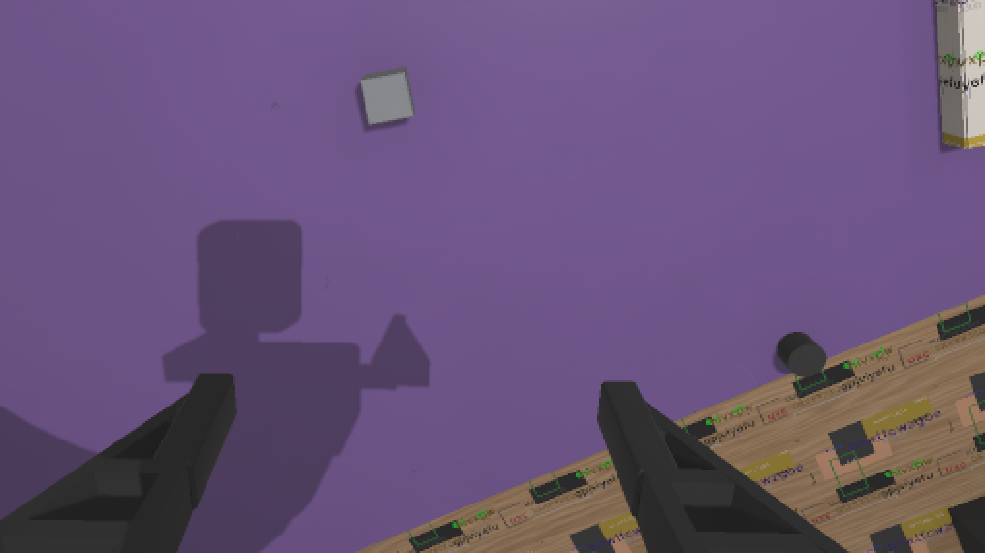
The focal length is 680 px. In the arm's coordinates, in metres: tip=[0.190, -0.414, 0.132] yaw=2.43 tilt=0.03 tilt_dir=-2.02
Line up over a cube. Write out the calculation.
Cube: pixel (386, 96)
Going straight down, the gripper lands at: (426, 128)
Offset right in the picture ≈ -0.018 m
Offset up in the picture ≈ 0.019 m
Picture right, in the arm's axes = (cos(yaw), sin(yaw)) = (cos(2.43), sin(2.43)) = (-0.757, 0.653)
Picture up, in the arm's axes = (-sin(yaw), cos(yaw)) = (-0.653, -0.757)
Move = offset right × picture right + offset up × picture up = -0.018 × (-0.757, 0.653) + 0.019 × (-0.653, -0.757) = (0.001, -0.026) m
Goal = tip + move = (0.190, -0.414) + (0.001, -0.026) = (0.191, -0.440) m
Distance to move = √(0.001² + (-0.026)²) = 0.026 m
Lined up before the move (within 0.02 m)? 0.026 ≥ 0.02, so no
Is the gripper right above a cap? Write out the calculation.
Cap: pixel (801, 354)
Going straight down, the gripper lands at: (426, 128)
Offset right in the picture ≈ 0.192 m
Offset up in the picture ≈ -0.108 m
Picture right, in the arm's axes = (cos(yaw), sin(yaw)) = (cos(2.43), sin(2.43)) = (-0.757, 0.653)
Picture up, in the arm's axes = (-sin(yaw), cos(yaw)) = (-0.653, -0.757)
Move = offset right × picture right + offset up × picture up = 0.192 × (-0.757, 0.653) + (-0.108) × (-0.653, -0.757) = (-0.075, 0.207) m
Goal = tip + move = (0.190, -0.414) + (-0.075, 0.207) = (0.115, -0.207) m
Distance to move = √((-0.075)² + 0.207²) = 0.220 m
Lined up (within 0.02 m)? 0.220 ≥ 0.02, so no
